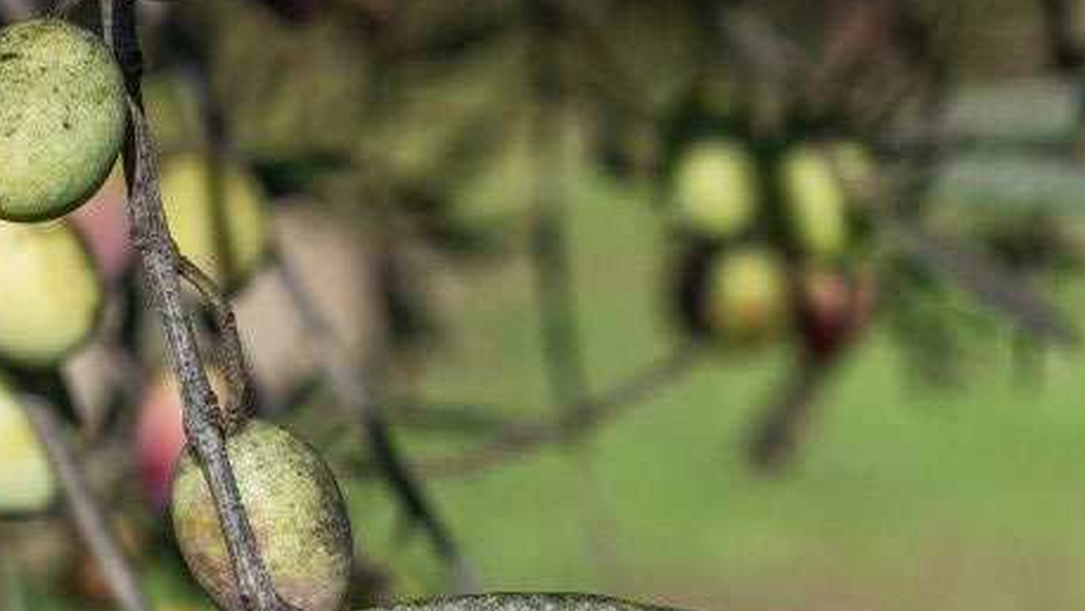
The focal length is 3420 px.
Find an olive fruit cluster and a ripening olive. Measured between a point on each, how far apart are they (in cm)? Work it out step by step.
Olive fruit cluster: pixel (771, 242), depth: about 62.8 cm
Ripening olive: pixel (273, 519), depth: about 30.5 cm
Difference across the image: about 9.9 cm
Depth difference = 62.8 - 30.5 = 32.3 cm
Total distance = sqrt(difference across the image^2 + depth difference^2) = sqrt(9.9^2 + 32.3^2) = 33.8 cm
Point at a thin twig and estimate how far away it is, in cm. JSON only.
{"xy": [195, 375], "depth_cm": 29.0}
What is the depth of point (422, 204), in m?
0.825
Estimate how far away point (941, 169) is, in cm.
60.4
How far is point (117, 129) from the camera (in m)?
0.303
